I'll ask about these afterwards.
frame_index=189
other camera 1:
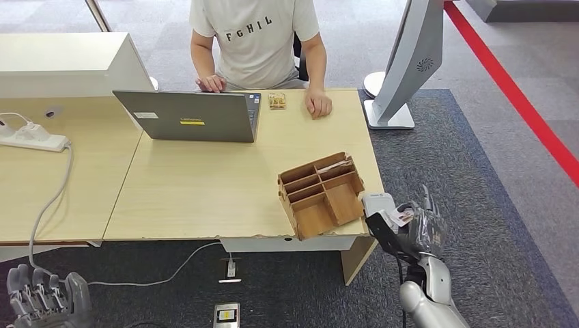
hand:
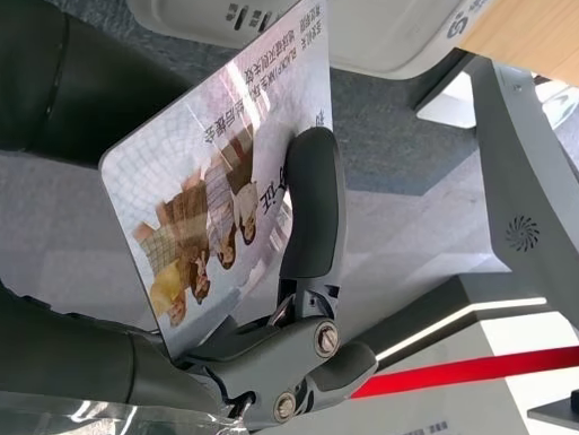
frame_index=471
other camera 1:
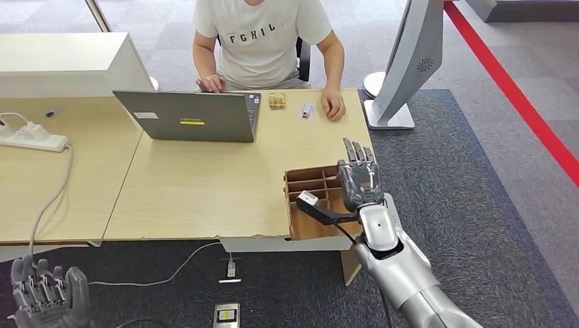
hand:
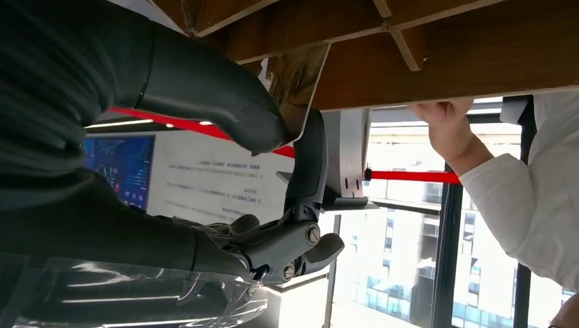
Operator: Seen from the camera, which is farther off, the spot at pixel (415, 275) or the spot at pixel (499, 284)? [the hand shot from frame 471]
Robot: The spot at pixel (415, 275).
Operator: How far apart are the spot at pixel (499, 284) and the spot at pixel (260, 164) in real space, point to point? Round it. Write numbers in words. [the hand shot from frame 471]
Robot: Two hundred ninety-two centimetres.
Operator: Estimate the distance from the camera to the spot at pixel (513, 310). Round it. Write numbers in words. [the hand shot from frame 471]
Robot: Two hundred ninety centimetres.
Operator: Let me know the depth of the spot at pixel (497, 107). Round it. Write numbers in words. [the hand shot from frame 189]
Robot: One hundred thirty-three centimetres.
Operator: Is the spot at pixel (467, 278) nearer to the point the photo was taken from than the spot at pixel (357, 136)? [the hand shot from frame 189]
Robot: No.
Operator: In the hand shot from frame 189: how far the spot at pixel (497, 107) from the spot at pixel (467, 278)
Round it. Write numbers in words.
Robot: Two hundred twelve centimetres.
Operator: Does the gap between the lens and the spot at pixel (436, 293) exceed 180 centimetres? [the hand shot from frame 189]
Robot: Yes.
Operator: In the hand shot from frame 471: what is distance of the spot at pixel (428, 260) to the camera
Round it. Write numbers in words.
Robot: Three hundred fifty-two centimetres.
